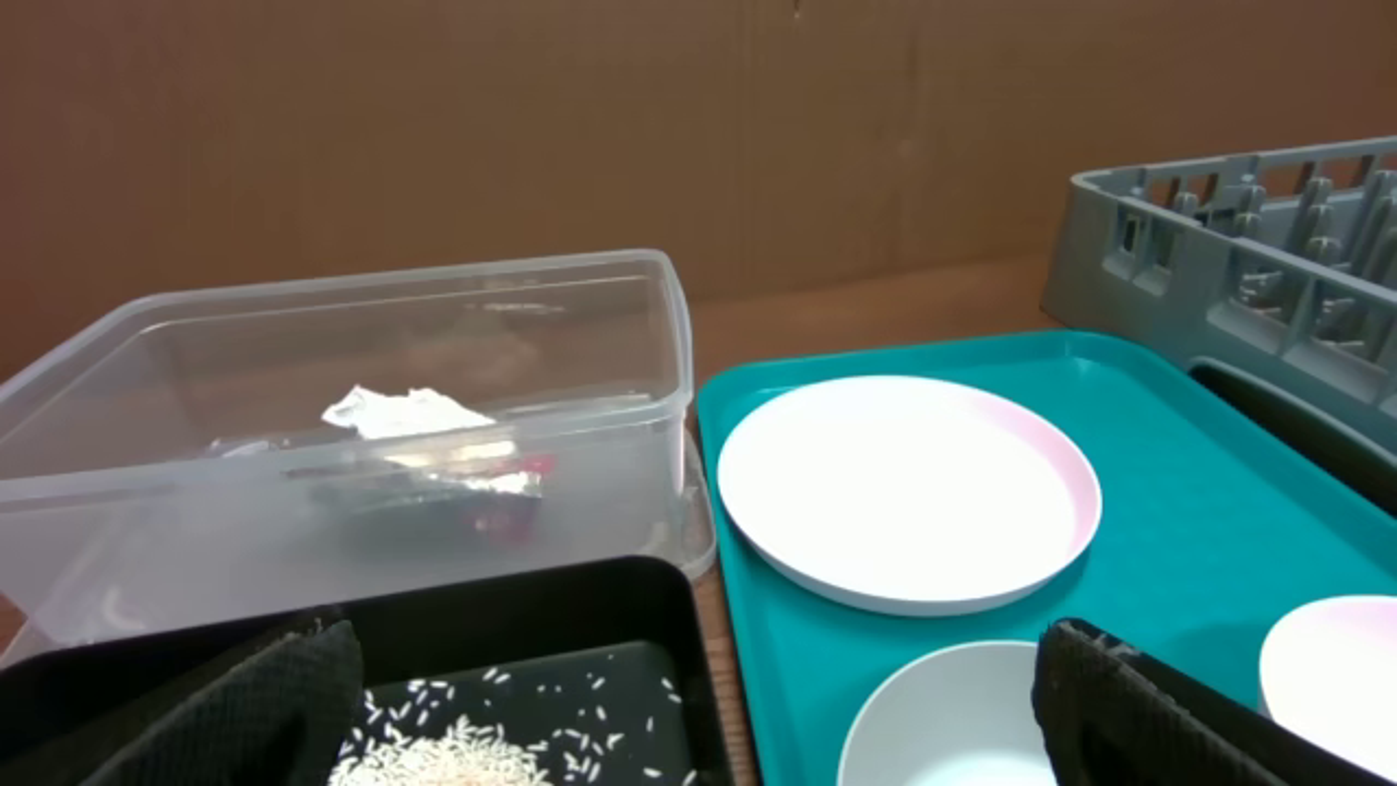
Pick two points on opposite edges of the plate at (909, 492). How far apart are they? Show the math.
Real size: about 18.2 cm
Edge pixels: (721, 495), (1099, 495)
Size in the image = 1099 - 721 = 378 px
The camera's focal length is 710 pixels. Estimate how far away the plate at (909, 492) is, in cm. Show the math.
Depth = focal length * real size / size in the image = 710 * 18.2 / 378 = 34.2 cm
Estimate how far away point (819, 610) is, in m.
0.314
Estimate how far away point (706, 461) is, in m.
0.399
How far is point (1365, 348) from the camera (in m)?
0.341
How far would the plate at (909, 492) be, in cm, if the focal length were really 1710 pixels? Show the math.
Depth = focal length * real size / size in the image = 1710 * 18.2 / 378 = 82.3 cm
